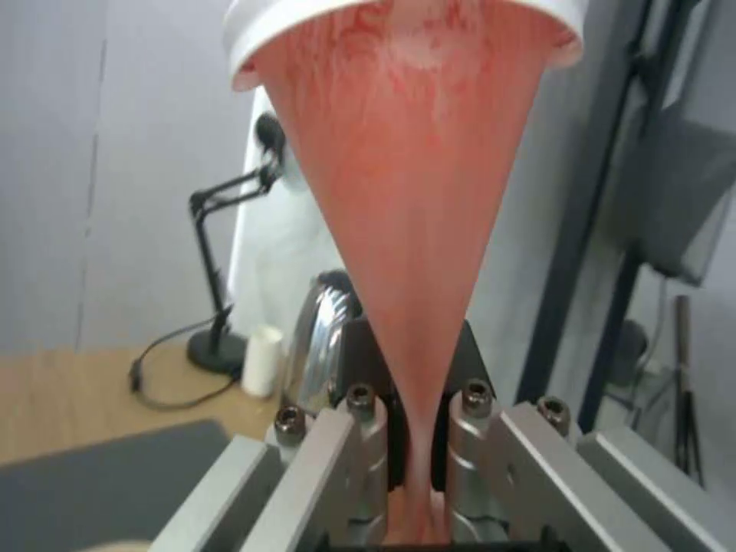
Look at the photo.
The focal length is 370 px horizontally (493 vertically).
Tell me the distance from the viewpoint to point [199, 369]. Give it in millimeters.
794 millimeters
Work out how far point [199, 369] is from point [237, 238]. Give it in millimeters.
488 millimeters
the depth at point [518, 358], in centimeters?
77.0 centimeters
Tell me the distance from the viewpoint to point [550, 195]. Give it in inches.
28.0 inches
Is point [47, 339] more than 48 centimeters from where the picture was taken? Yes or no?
yes
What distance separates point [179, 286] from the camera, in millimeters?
1151 millimeters
